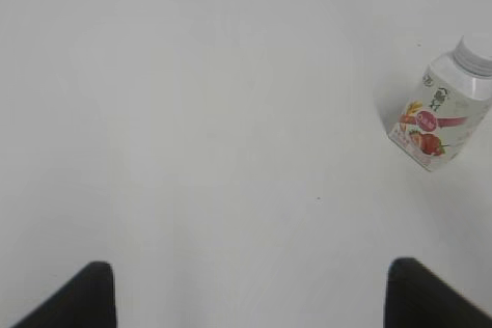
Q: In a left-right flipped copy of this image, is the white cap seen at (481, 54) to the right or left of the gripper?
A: Left
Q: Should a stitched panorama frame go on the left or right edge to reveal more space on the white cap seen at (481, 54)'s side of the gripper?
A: Right
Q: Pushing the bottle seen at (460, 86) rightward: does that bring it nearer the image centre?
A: No
